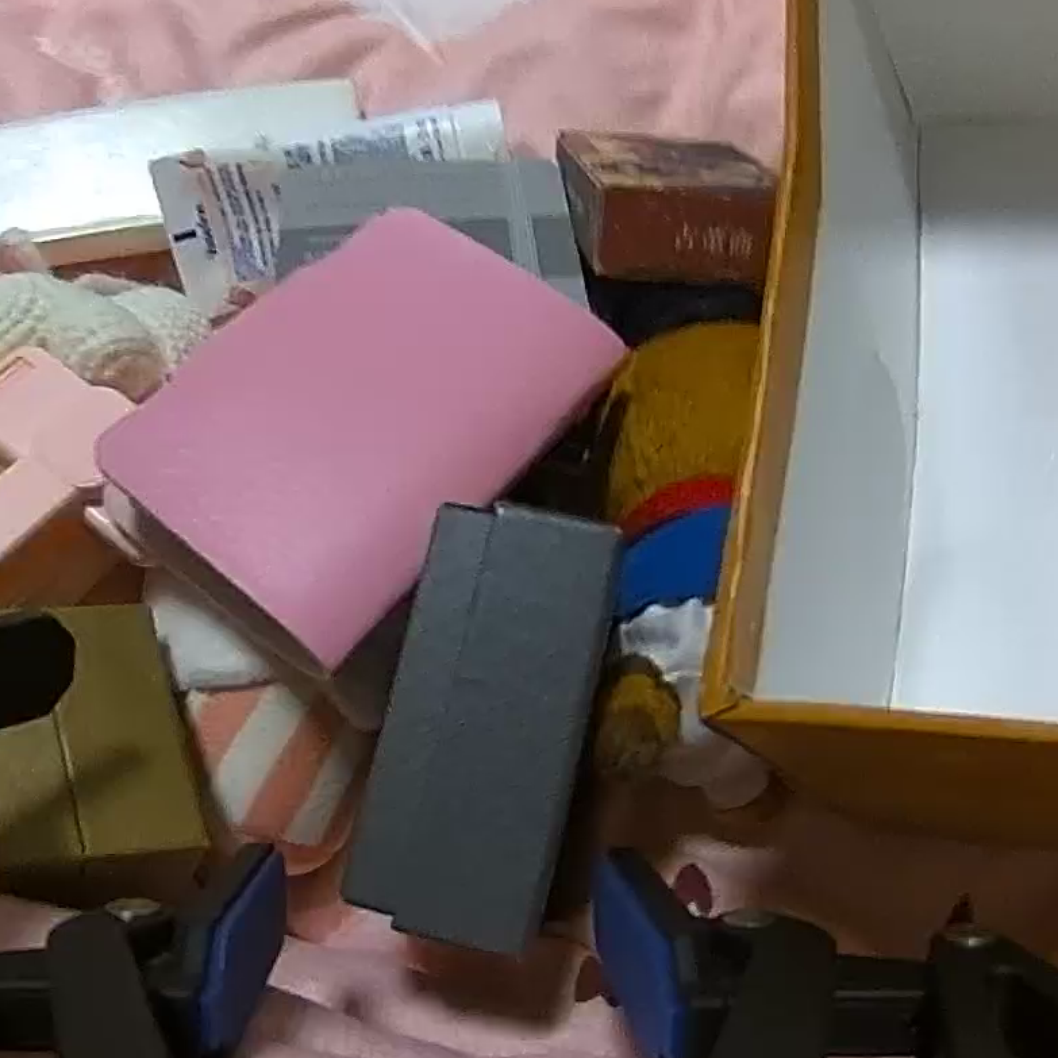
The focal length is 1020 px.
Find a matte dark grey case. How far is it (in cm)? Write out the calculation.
Pixel: (491, 720)
Endpoints: (432, 937), (542, 512)
Apparent span = √((542 − 432)² + (937 − 512)²) = 439 px
Physical span ≈ 7.4 cm
Depth = focal length × physical span / apparent span = 1020 × 7.4 / 439 = 17.2 cm
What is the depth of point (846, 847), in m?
0.22
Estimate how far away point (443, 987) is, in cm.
20.5
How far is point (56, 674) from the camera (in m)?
0.15
